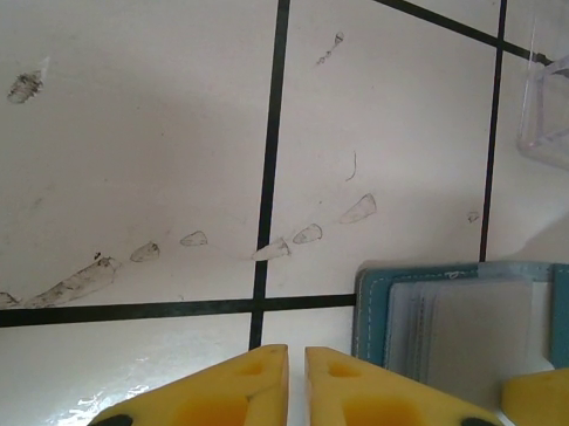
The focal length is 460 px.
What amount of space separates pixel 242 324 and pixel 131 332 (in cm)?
3.1

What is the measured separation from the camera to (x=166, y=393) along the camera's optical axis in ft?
0.234

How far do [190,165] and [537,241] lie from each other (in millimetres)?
162

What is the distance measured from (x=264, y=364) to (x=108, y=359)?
0.175ft

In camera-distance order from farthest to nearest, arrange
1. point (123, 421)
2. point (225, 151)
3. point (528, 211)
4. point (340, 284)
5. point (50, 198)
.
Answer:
1. point (528, 211)
2. point (340, 284)
3. point (225, 151)
4. point (50, 198)
5. point (123, 421)

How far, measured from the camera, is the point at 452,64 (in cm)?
16.9

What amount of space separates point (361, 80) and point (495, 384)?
12.5cm

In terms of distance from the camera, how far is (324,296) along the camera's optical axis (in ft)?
0.482

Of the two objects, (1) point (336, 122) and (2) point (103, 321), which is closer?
(2) point (103, 321)

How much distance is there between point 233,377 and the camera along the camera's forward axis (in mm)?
76

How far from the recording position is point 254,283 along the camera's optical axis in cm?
13.4

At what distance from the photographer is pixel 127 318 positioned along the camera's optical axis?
11.7cm

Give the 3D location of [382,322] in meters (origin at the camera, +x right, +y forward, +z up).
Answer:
(0.033, 0.155, -0.037)

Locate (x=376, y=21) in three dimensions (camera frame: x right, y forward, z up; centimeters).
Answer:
(3.0, 14.9, 6.3)

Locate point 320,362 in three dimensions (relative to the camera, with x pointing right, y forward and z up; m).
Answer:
(0.006, 0.081, -0.026)

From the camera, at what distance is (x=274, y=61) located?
0.132m

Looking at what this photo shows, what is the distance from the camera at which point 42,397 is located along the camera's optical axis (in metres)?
0.108

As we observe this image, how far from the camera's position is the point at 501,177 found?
0.617 feet

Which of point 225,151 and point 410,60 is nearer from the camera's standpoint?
point 225,151

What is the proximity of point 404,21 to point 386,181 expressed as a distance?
5.5cm

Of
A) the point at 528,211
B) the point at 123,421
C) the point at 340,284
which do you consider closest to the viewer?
the point at 123,421

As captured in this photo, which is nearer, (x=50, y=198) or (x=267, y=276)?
(x=50, y=198)

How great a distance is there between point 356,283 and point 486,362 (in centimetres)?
6.5
